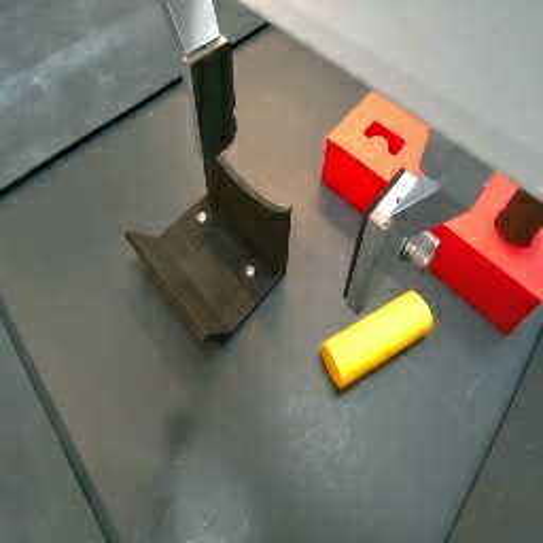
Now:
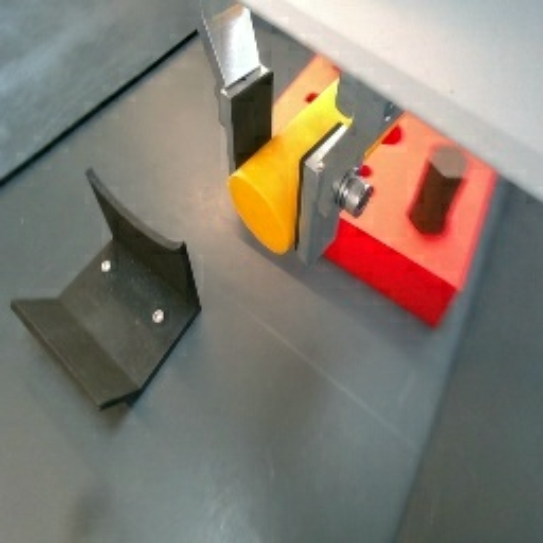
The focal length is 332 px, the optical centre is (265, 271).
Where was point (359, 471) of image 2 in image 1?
[427, 446]
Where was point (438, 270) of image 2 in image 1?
[522, 279]
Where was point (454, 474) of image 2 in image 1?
[525, 466]
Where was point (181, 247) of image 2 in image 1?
[286, 211]
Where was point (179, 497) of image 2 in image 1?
[264, 432]
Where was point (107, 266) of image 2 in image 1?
[202, 217]
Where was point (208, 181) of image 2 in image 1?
[294, 157]
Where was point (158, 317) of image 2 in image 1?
[249, 272]
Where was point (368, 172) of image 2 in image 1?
hidden
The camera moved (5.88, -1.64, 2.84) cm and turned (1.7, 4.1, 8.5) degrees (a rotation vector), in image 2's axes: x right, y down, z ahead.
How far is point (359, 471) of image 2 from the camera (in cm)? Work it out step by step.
Match in image 1: (427, 446)
Lens distortion: small, but non-square pixels can throw off triangulation
Depth by eye ≈ 24.9 cm
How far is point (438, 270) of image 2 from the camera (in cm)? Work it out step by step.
Match in image 1: (522, 279)
Lens distortion: small
Corrected for the turn = (522, 279) rotated by (-1.7, -4.1, -8.5) degrees = (485, 254)
Disparity in x = 485 − 438 = 47 px
Pixels from centre = 485 − 265 = 220 px
Depth = (focal length × move right − pixels from centre × move ahead) / disparity = (332 × 5.88 − 220 × 2.84) / 47 = (1952.16 − 624.8) / 47 = 1327.36 / 47 = 28.2 cm
